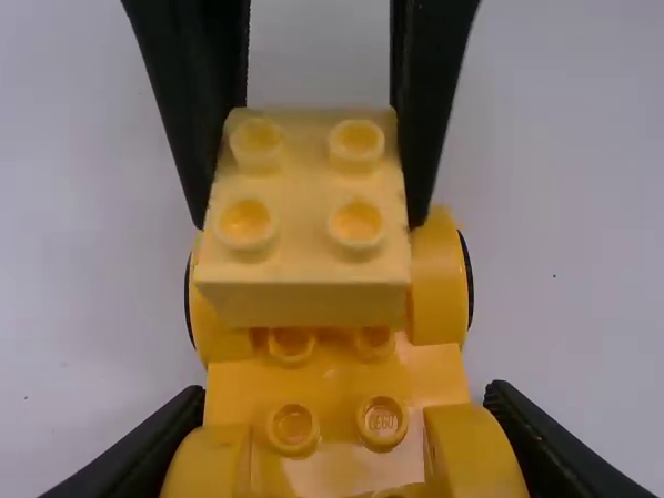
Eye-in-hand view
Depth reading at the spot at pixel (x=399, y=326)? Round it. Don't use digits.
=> Eight centimetres
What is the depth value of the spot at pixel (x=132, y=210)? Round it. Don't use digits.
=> Thirteen centimetres
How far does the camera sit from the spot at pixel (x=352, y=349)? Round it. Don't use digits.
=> Eight centimetres
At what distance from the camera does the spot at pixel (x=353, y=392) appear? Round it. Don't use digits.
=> Eight centimetres
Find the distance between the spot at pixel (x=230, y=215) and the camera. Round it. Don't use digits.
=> Seven centimetres
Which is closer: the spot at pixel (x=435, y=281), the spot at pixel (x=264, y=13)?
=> The spot at pixel (x=435, y=281)
